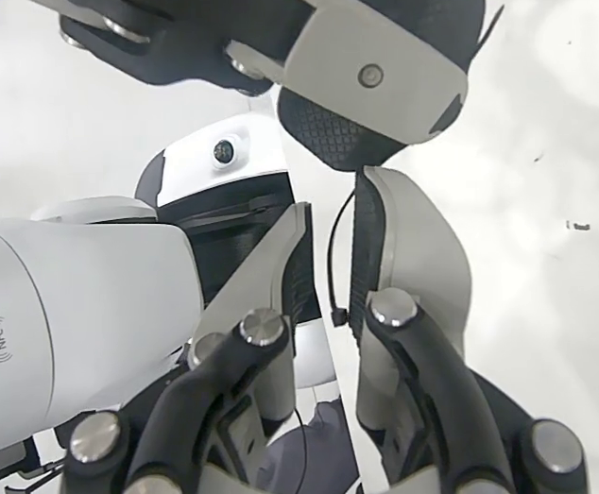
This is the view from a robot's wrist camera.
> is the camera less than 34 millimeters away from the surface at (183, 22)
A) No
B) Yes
A
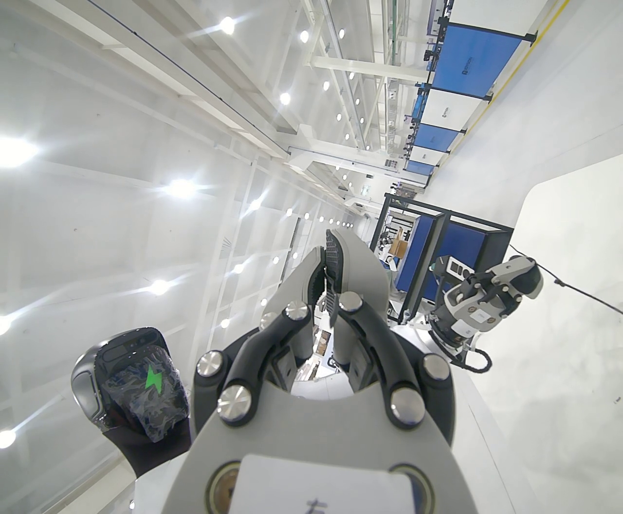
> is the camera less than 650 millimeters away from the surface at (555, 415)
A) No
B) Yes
B
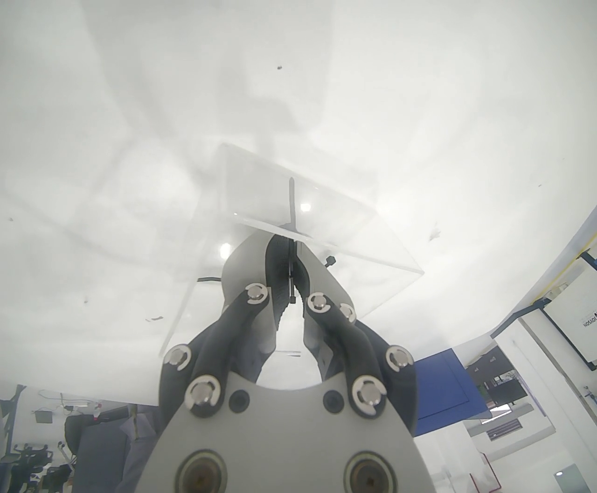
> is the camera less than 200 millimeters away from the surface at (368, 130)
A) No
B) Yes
B
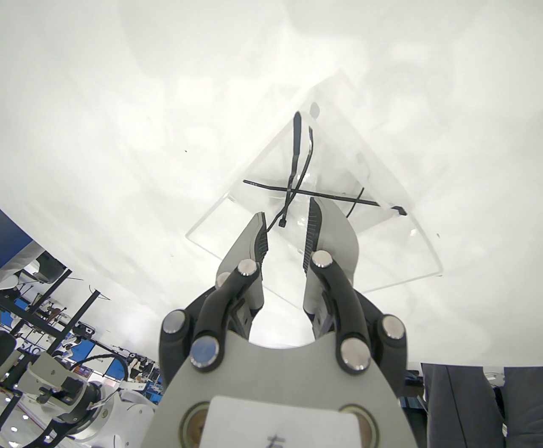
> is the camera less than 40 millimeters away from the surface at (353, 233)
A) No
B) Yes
A
